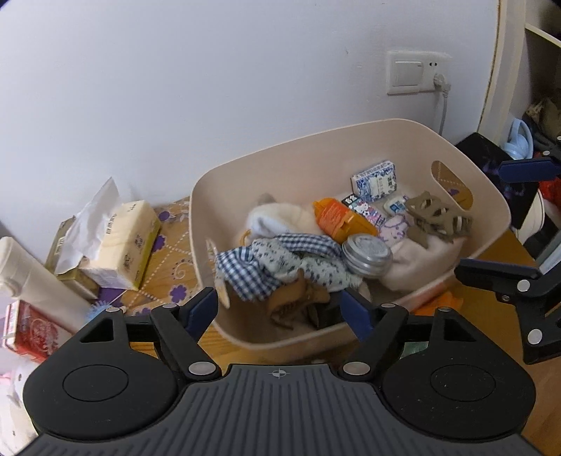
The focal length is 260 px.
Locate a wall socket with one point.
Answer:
[417, 72]

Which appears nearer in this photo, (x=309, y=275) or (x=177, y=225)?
(x=309, y=275)

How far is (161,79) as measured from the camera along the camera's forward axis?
0.934 feet

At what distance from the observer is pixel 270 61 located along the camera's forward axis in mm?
323

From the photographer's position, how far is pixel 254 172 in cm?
30.6

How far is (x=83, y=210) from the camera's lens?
0.925ft

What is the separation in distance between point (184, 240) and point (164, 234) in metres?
0.041

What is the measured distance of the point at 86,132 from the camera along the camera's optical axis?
10.97 inches

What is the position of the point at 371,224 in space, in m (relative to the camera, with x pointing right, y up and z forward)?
(0.096, 0.009, 0.279)

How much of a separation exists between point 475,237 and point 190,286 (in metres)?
0.347

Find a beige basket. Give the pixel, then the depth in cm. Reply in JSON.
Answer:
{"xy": [491, 196], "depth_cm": 21.1}

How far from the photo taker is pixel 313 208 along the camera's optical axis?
330 mm

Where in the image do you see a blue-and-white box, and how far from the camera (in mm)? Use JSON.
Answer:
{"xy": [377, 177], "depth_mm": 342}

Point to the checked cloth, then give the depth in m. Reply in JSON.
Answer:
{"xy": [267, 263], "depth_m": 0.215}

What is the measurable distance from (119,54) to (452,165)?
0.435m

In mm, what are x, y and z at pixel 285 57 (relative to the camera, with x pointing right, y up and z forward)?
(3, 256, 324)

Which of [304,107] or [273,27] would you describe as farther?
[304,107]

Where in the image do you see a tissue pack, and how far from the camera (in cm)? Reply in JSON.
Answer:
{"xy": [123, 242], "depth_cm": 30.3}

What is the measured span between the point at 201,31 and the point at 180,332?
0.358 m

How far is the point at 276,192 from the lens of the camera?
1.078ft

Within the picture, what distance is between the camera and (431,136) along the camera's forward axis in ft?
0.881

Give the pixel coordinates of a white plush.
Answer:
(277, 218)
